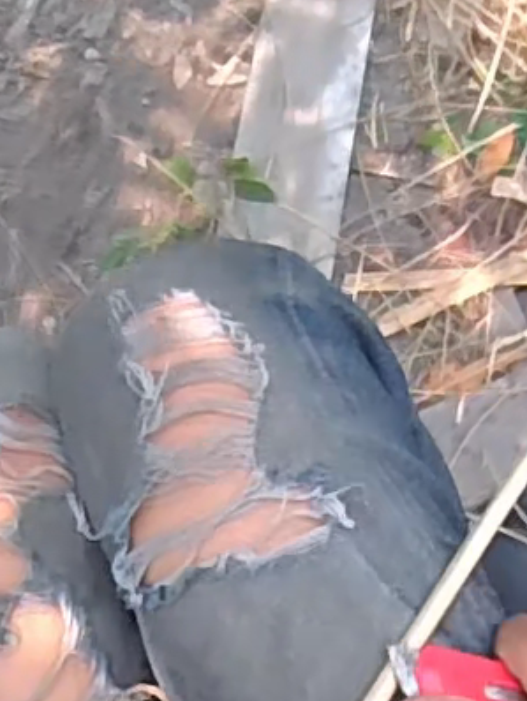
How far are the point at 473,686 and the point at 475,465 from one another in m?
0.494

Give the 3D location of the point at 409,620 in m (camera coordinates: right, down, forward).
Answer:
(0.051, 0.094, 0.354)

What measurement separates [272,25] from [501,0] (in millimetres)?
223

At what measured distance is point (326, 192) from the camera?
0.959 m

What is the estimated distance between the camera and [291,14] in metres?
1.040

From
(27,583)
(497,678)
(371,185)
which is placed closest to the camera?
(497,678)

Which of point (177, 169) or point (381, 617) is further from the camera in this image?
point (177, 169)

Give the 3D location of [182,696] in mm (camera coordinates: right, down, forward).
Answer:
(-30, 127, 379)

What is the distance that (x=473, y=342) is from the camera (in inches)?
35.65

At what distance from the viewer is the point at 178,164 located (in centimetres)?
100.8

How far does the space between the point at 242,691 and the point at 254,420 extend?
0.095 m

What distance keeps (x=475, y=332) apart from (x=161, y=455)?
23.06 inches

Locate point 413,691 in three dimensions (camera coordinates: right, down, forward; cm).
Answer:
(5.0, 11.5, 34.1)

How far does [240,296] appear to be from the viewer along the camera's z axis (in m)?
0.386

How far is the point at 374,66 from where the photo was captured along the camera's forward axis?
3.474ft

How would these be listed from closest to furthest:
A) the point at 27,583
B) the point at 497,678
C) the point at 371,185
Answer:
1. the point at 497,678
2. the point at 27,583
3. the point at 371,185

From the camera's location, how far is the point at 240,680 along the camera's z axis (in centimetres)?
35.9

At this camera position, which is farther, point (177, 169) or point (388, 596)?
point (177, 169)

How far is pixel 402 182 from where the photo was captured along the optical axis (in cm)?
96.1

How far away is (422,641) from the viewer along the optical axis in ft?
1.150

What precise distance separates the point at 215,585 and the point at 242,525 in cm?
2.3

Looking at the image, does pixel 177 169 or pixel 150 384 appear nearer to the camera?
pixel 150 384

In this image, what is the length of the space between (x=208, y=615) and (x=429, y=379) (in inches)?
21.95
